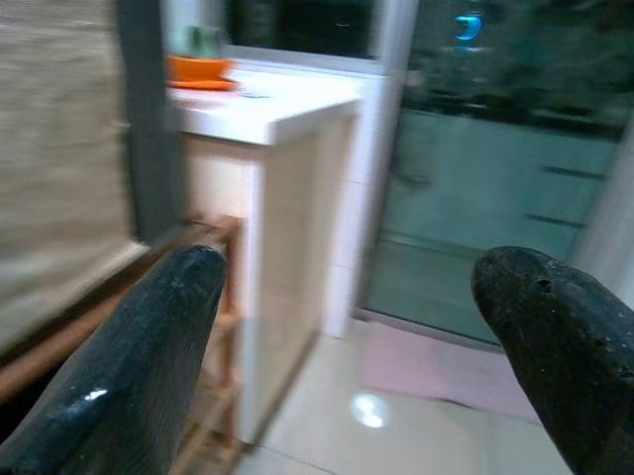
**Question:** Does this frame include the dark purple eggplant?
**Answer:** no

